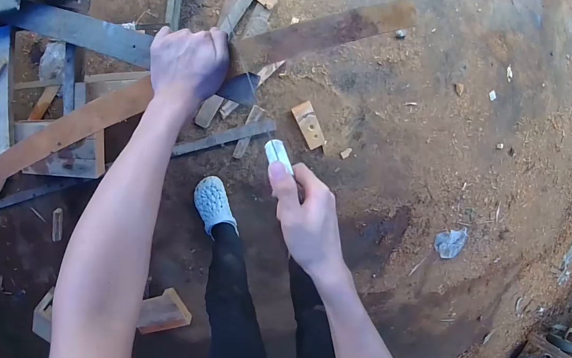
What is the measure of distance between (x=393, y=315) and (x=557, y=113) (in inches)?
56.59

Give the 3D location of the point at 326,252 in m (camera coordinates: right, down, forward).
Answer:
(0.044, 0.079, 0.340)

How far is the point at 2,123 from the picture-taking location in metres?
0.40

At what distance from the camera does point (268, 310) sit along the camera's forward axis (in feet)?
4.30

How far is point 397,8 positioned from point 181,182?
968mm

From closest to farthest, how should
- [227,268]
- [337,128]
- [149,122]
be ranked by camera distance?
1. [149,122]
2. [227,268]
3. [337,128]

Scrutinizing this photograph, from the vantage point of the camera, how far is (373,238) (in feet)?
4.34

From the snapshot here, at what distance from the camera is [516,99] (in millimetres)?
1215

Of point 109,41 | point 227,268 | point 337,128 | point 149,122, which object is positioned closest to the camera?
point 149,122

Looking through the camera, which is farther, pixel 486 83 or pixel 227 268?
pixel 486 83

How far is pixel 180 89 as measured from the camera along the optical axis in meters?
0.36

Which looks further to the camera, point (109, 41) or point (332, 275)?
point (109, 41)

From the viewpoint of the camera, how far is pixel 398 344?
1.59m

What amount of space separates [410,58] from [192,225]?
106.1 centimetres

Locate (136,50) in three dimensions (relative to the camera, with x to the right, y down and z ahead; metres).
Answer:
(-0.210, -0.179, 0.392)

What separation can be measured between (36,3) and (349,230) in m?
1.27

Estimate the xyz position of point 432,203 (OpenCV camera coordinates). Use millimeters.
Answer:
(649, 112, 1325)

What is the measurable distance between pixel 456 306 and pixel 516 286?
1.850 ft

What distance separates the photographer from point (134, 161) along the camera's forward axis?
293mm

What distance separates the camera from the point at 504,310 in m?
1.78

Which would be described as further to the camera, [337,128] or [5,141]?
[337,128]

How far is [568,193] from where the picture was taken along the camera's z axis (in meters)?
1.53

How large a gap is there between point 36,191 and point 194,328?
976 millimetres
